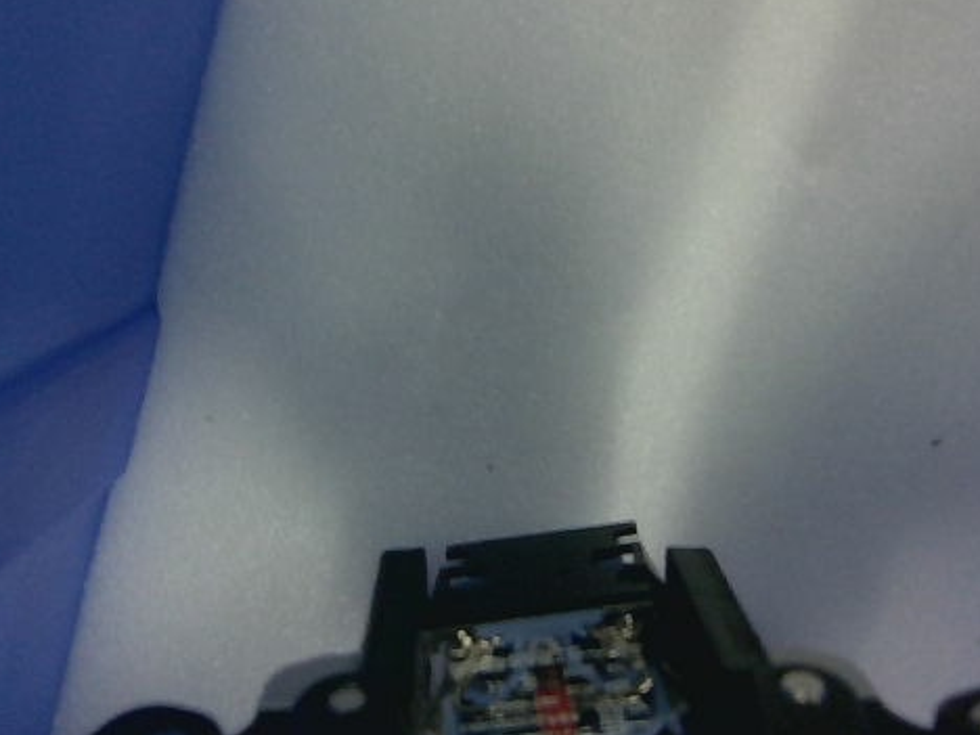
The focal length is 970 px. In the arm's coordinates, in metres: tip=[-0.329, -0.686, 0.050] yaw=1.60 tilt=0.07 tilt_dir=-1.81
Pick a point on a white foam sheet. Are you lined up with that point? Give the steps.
White foam sheet: pixel (666, 149)
Spot straight below the gripper: (545, 606)
Gap right in the picture: about 0.023 m
Gap up in the picture: about 0.074 m
Picture right, in the arm's axes = (cos(yaw), sin(yaw)) = (cos(1.60), sin(1.60)) = (-0.029, 1.000)
Picture up, in the arm's axes = (-sin(yaw), cos(yaw)) = (-1.000, -0.029)
Move = gap right * picture right + gap up * picture up = 0.023 * (-0.029, 1.000) + 0.074 * (-1.000, -0.029) = (-0.075, 0.021) m
New position = tip + move = (-0.329, -0.686) + (-0.075, 0.021) = (-0.404, -0.665) m
Distance to move = sqrt((-0.075)^2 + 0.021^2) = 0.078 m
Lined up (within 0.02 m)? 0.078 >= 0.02, so no
